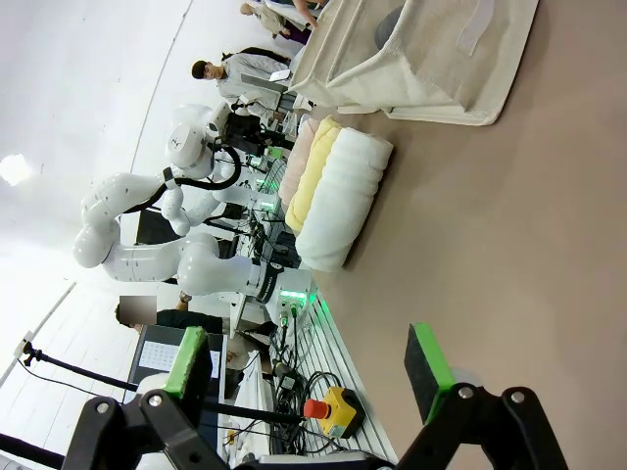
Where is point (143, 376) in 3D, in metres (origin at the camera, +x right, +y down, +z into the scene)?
(-0.635, 0.497, 1.144)

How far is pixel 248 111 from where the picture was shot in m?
0.831

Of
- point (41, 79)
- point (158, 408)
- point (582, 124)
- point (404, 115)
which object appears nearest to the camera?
point (158, 408)

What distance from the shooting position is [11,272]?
11.088 ft

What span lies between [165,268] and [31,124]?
4767 mm

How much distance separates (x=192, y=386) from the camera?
0.409 ft

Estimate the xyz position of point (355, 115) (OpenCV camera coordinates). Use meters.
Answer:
(0.085, -0.270, 0.722)

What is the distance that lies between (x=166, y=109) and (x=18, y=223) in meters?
2.861

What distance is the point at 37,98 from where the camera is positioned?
3.564 meters

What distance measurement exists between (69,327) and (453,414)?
14.116ft

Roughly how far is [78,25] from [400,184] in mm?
5345

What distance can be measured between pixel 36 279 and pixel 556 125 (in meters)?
5.068

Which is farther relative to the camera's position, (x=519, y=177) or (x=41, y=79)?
(x=41, y=79)

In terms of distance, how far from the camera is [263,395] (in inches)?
46.82

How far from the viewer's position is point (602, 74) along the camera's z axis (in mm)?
185

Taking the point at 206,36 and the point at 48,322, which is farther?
the point at 206,36

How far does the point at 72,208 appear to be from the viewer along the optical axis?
4.184 metres

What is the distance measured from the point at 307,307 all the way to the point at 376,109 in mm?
631

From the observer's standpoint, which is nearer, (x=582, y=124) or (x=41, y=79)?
(x=582, y=124)

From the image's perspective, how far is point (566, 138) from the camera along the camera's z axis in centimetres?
21.8

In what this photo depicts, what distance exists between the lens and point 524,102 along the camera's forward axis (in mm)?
269

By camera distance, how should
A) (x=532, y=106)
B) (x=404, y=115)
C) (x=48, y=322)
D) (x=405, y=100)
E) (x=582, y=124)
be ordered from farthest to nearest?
(x=48, y=322)
(x=404, y=115)
(x=405, y=100)
(x=532, y=106)
(x=582, y=124)

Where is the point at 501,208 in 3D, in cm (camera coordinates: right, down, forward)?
(15.9, -2.9, 27.5)
